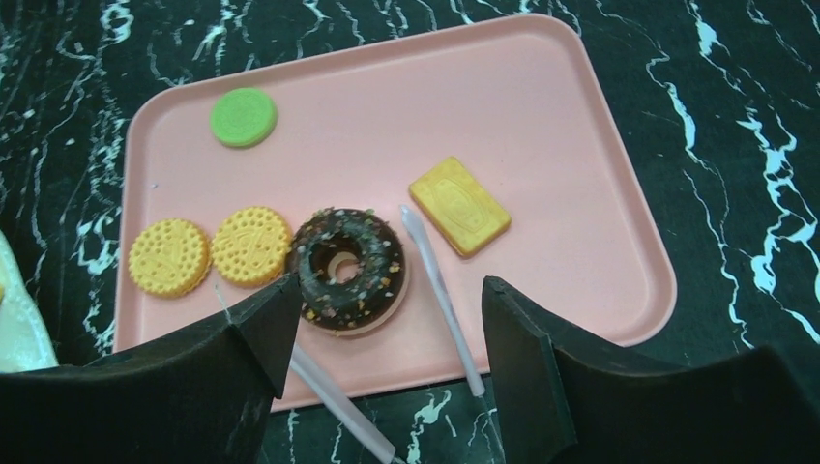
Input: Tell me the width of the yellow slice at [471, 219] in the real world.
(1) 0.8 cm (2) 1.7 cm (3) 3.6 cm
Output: 3
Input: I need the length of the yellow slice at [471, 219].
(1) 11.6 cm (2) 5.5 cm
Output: 2
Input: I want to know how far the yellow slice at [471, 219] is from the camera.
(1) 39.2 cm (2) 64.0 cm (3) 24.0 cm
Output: 3
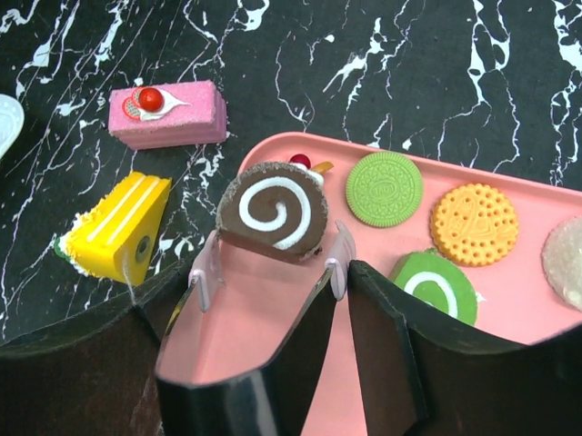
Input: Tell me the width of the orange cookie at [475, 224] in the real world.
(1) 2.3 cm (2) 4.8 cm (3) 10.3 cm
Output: 2
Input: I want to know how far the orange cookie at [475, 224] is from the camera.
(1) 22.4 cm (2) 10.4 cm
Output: 1
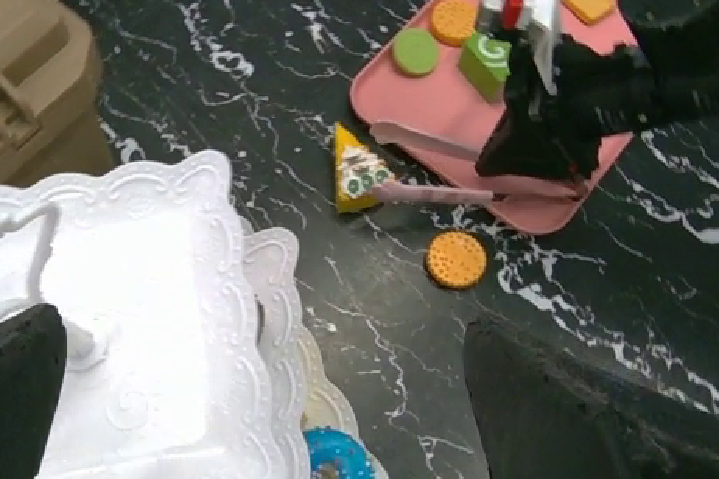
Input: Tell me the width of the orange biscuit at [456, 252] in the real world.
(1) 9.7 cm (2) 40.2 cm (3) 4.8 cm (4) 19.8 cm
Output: 3
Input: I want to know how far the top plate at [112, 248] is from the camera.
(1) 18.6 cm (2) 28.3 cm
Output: 2
